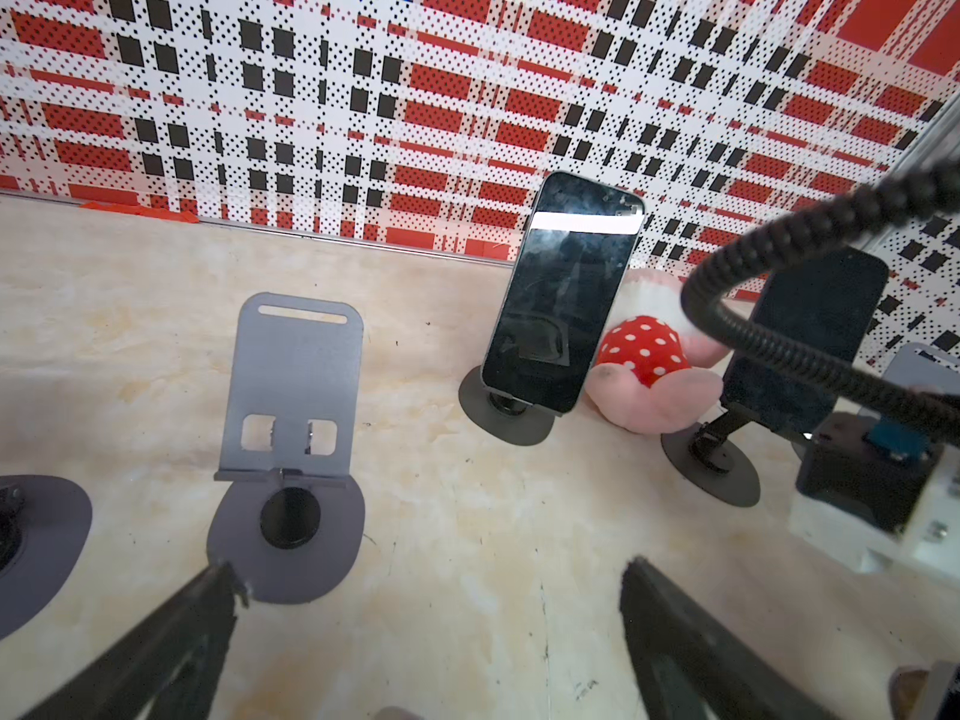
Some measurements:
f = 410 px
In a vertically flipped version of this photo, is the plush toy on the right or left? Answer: right
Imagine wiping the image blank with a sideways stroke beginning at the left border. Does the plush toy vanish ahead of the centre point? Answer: no
